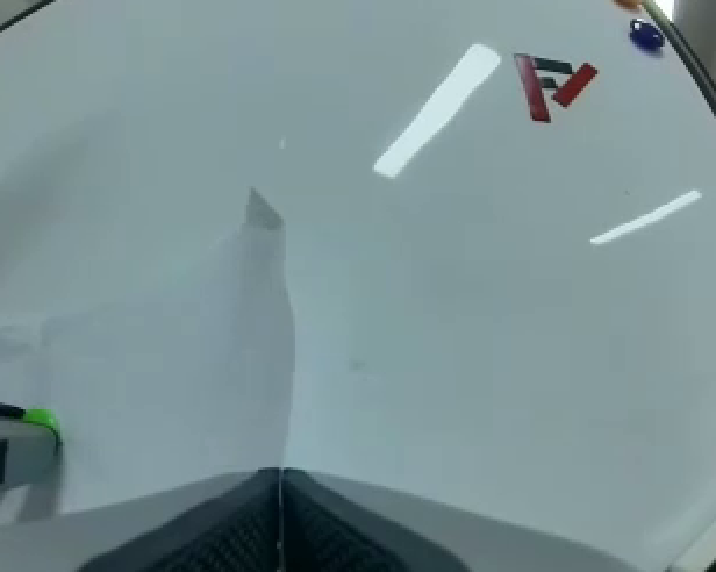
distance from camera to the spot at pixel (254, 273)?
A) 25.8 cm B) 15.6 cm C) 42.6 cm
B
Tell me the distance from the camera to the spot at pixel (275, 152).
A) 8.4 cm B) 17.8 cm
B
Check whether the spot at pixel (140, 143) lies at a greater depth than the spot at pixel (370, 252).
A) No B) Yes
B
Compute the norm of the vector from the spot at pixel (254, 273) to the spot at pixel (370, 252).
A) 2.9 cm B) 9.9 cm C) 5.4 cm
C
Of the spot at pixel (43, 82) and the spot at pixel (12, 173), is the latter farther from the camera?
A) No B) Yes
A
Tell me the distance from the viewpoint to the spot at pixel (87, 201).
A) 17.4 cm B) 11.7 cm C) 38.9 cm D) 26.1 cm
A
Based on this photo, what's the distance between the spot at pixel (140, 143) and the spot at pixel (275, 152)?
A) 9.5 cm B) 5.9 cm C) 15.4 cm
A
